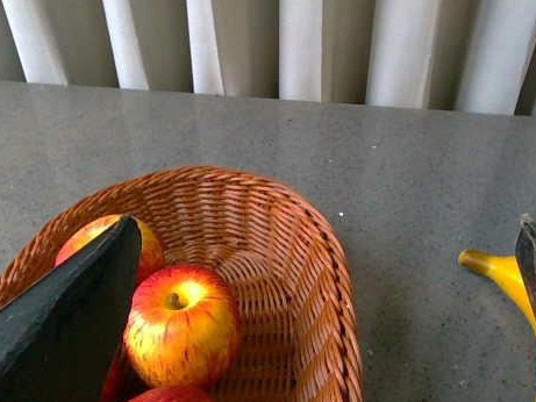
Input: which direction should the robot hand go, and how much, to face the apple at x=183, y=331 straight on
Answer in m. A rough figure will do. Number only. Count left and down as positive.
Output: [+0.06, +0.16]
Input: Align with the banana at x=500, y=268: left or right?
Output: right
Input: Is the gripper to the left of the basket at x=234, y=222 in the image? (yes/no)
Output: No
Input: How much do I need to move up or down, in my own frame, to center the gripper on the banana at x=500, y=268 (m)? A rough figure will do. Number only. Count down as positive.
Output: +0.22
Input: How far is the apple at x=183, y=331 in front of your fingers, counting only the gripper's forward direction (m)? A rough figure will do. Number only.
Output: 0.09
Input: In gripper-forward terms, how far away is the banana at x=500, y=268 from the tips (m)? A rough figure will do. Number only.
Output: 0.20
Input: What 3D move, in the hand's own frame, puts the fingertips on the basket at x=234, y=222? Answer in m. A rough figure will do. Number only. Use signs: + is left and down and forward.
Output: [+0.05, +0.20, +0.24]
